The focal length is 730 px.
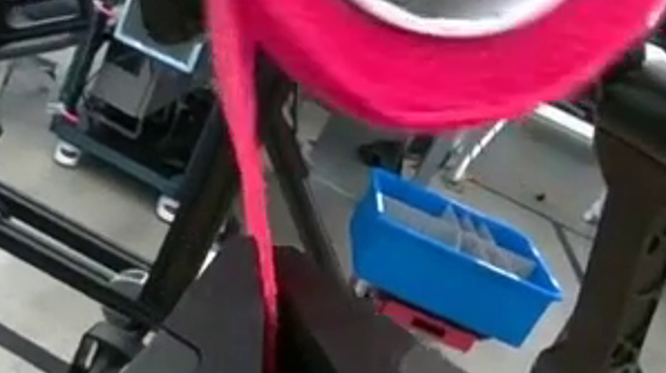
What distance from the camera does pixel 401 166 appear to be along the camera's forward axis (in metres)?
3.084

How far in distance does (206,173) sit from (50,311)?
1.493 metres

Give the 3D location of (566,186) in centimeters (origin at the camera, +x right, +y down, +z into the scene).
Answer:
(153.1, -1.0, 524.4)

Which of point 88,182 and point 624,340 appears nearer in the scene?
point 624,340

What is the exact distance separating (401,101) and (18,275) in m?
2.081

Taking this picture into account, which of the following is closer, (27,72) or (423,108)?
(423,108)

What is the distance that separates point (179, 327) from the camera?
75 millimetres

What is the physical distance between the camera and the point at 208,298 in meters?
0.083

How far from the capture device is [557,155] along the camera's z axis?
5293 millimetres

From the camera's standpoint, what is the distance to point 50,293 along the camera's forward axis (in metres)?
1.937

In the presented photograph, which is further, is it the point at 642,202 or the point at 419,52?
the point at 642,202

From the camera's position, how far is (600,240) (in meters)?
0.567

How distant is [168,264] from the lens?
61.8 centimetres

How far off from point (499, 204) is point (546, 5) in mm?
4760

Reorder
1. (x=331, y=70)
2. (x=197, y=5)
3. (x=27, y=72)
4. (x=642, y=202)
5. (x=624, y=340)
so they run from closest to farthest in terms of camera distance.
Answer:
(x=331, y=70) < (x=197, y=5) < (x=642, y=202) < (x=624, y=340) < (x=27, y=72)

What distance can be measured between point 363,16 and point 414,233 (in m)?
2.002

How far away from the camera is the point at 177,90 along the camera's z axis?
8.577 feet

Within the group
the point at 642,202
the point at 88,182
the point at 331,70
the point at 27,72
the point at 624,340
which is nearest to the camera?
the point at 331,70

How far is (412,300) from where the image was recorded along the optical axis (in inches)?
83.45

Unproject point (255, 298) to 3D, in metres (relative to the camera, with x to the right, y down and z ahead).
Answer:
(-0.009, 0.013, 0.085)

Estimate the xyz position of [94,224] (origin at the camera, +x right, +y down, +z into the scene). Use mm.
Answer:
(-788, 128, 2306)

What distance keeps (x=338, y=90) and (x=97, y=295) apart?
24.18 inches

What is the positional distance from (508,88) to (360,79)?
15mm
